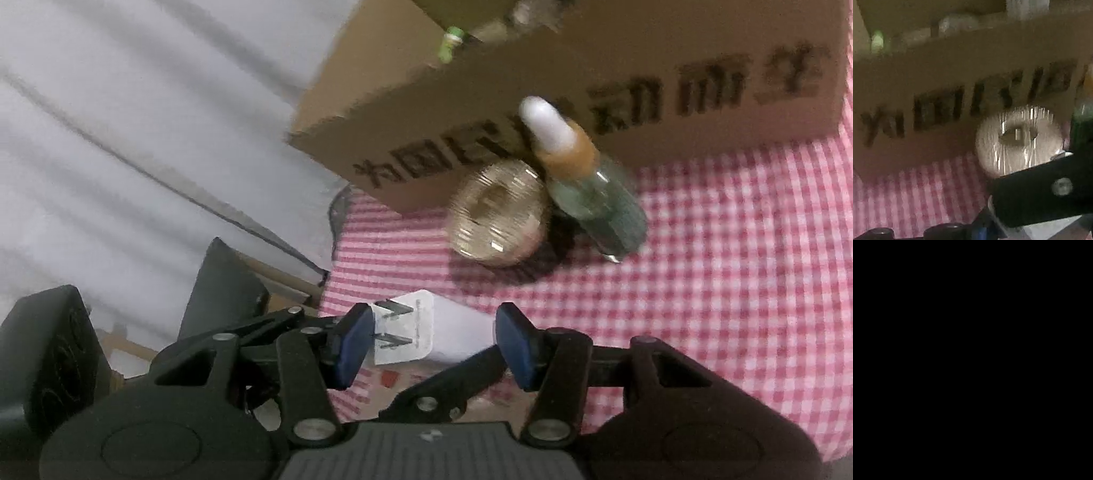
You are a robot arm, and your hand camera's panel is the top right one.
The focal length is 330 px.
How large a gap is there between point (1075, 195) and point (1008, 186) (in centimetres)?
2.4

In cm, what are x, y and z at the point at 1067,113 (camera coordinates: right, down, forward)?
(7.6, -0.5, 26.1)

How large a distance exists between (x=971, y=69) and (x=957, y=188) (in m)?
0.091

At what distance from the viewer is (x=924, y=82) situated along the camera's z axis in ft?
0.675

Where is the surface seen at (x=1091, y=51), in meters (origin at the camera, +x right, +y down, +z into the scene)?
(0.081, -0.049, 0.218)

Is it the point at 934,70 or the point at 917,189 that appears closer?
the point at 934,70

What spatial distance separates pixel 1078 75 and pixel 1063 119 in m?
0.045

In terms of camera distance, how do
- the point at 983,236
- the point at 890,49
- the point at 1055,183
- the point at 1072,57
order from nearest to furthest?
1. the point at 1055,183
2. the point at 983,236
3. the point at 890,49
4. the point at 1072,57

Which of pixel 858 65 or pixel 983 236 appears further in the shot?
pixel 858 65

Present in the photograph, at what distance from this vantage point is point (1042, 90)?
0.234 metres

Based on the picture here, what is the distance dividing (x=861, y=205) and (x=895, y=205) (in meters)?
0.030

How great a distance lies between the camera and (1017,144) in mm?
209

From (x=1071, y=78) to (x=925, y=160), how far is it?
0.127 m

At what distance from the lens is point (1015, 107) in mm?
241

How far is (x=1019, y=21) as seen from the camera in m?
0.189

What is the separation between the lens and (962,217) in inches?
8.96

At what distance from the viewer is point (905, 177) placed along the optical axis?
0.849 feet

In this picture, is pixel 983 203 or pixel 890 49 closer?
pixel 890 49

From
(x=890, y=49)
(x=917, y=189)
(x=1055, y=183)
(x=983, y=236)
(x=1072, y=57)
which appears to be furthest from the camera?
(x=917, y=189)

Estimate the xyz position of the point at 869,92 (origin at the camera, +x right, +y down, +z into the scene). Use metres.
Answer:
(-0.065, -0.017, 0.201)

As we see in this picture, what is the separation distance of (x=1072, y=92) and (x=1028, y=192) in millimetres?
168

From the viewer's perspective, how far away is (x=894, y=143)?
23.5 cm

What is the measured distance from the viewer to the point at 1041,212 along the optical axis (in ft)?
0.297
